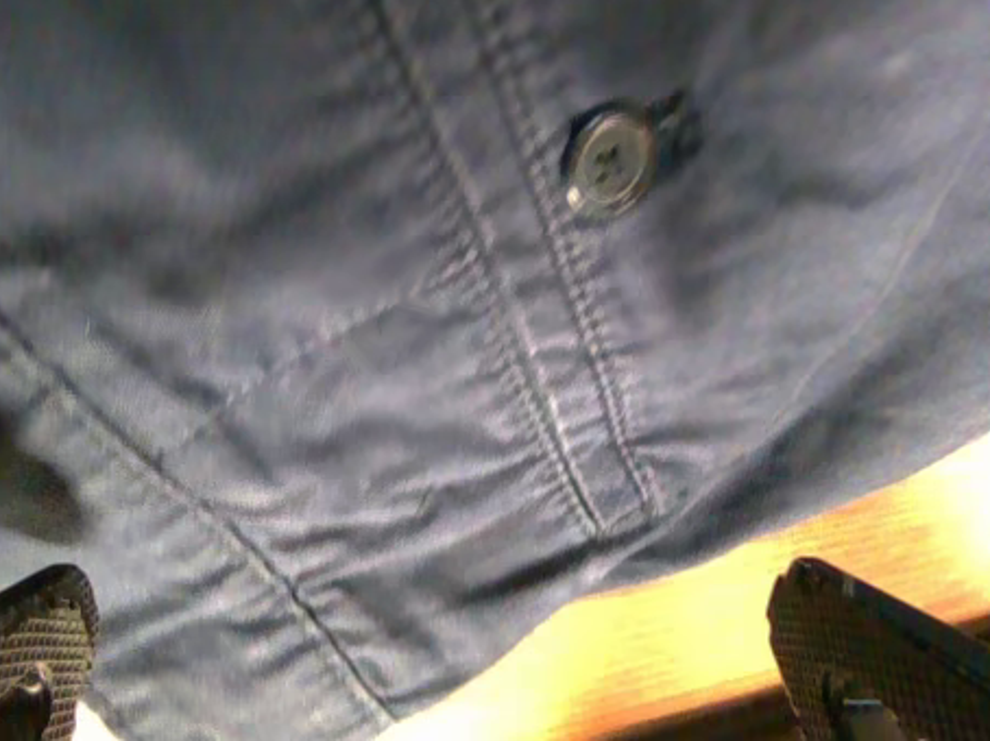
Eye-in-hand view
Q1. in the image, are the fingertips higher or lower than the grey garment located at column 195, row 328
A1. Lower.

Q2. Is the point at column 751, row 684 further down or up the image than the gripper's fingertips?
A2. Down.

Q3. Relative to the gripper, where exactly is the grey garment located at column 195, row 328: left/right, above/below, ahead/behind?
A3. Left: 3.1 centimeters; up: 3.3 centimeters; forward: 1.5 centimeters.

